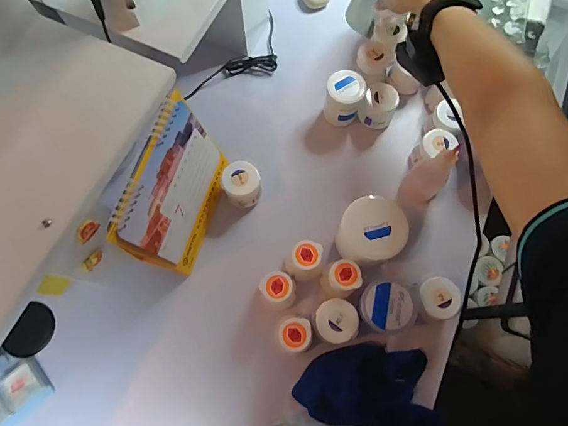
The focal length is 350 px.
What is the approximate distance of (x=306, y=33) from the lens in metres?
0.60

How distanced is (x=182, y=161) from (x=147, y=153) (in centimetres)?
5.2

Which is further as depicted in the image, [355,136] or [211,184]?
[355,136]

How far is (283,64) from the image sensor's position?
1.924 feet

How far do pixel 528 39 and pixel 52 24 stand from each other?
0.73 meters

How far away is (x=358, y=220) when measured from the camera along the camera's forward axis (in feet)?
1.45

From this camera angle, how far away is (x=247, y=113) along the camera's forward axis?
22.69 inches

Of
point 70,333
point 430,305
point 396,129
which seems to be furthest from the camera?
point 396,129

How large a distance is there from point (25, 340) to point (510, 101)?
0.60 metres

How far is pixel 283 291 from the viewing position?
0.42 meters

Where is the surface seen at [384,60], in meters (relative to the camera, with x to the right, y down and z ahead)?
(0.161, -0.243, 0.559)

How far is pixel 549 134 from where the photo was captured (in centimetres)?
26.3

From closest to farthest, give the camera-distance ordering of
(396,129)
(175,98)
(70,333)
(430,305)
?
1. (175,98)
2. (430,305)
3. (70,333)
4. (396,129)

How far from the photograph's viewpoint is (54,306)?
18.67 inches

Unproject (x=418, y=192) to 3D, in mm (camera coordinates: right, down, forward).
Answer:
(186, -28, 485)

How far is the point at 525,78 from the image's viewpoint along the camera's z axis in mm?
283

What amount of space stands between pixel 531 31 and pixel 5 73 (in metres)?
0.79

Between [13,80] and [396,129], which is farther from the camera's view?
[396,129]

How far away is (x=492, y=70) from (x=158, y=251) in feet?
1.22

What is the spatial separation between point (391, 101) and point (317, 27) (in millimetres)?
205

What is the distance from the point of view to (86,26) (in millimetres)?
403

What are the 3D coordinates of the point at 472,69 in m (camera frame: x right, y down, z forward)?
(0.168, -0.128, 0.313)

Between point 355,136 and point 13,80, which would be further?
point 355,136
